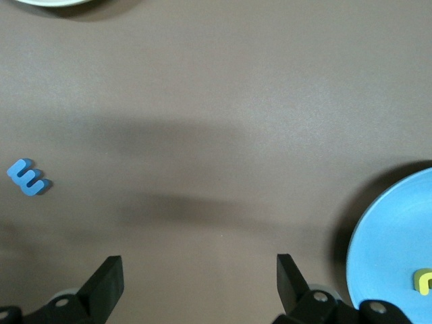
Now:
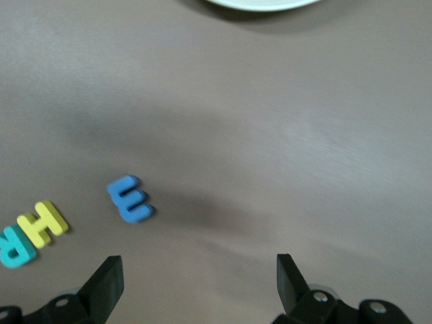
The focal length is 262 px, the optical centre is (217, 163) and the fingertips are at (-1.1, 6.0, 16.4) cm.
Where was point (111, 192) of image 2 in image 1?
[10, 174]
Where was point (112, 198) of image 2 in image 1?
[12, 179]
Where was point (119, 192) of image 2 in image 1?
[17, 173]
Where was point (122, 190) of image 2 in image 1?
[19, 172]
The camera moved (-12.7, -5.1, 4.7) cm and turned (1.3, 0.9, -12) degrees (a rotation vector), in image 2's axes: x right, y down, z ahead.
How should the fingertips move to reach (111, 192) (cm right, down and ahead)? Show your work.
In image 1: (10, 174)
Lens distortion: small
With the camera's turn undone = (10, 174) rotated by (-1.3, -0.9, 12) degrees = (5, 136)
Parallax in x = 5 - 111 = -106 px
Pixels from centre = 5 - 217 = -212 px
Depth = (focal length × move right - pixels from centre × move ahead) / parallax = (262 × (-12.7) - (-212) × 4.7) / (-106) = (-3327.4 - (-996.4)) / (-106) = -2331 / (-106) = 22.0 cm
Right of the camera = (x - centre x) × depth / focal length = (111 - 217) × 22.0 / 262 = -8.9 cm
Down from the camera = (y - centre y) × depth / focal length = (192 - 163) × 22.0 / 262 = 2.4 cm
From the fingertips = (right, down, depth) - fingertips = (-8.9, 2.4, 22.0) - (-1.1, 6.0, 16.4) = (-7.8, -3.6, 5.6) cm
Between the fingers? no
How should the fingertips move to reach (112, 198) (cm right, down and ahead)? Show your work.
In image 1: (12, 179)
Lens distortion: small
With the camera's turn undone = (12, 179) rotated by (-1.3, -0.9, 12) degrees = (6, 141)
Parallax in x = 6 - 112 = -106 px
Pixels from centre = 6 - 217 = -211 px
Depth = (focal length × move right - pixels from centre × move ahead) / parallax = (262 × (-12.7) - (-211) × 4.7) / (-106) = (-3327.4 - (-991.7)) / (-106) = -2335.7 / (-106) = 22.0 cm
Right of the camera = (x - centre x) × depth / focal length = (112 - 217) × 22.0 / 262 = -8.8 cm
Down from the camera = (y - centre y) × depth / focal length = (198 - 163) × 22.0 / 262 = 2.9 cm
From the fingertips = (right, down, depth) - fingertips = (-8.8, 2.9, 22.0) - (-1.1, 6.0, 16.4) = (-7.7, -3.1, 5.6) cm
Between the fingers? no
